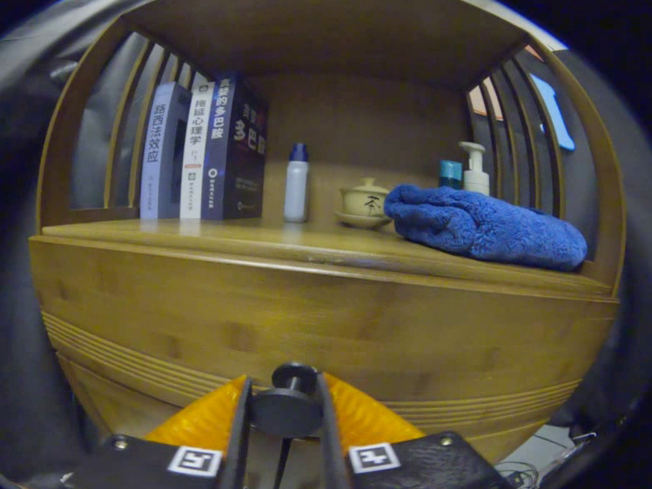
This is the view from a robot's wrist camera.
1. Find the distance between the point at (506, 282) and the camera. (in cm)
around 13.8cm
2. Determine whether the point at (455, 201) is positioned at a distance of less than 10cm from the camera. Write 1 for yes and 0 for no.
0
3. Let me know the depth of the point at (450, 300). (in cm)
around 12.4cm
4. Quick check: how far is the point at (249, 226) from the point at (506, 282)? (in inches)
around 8.5in
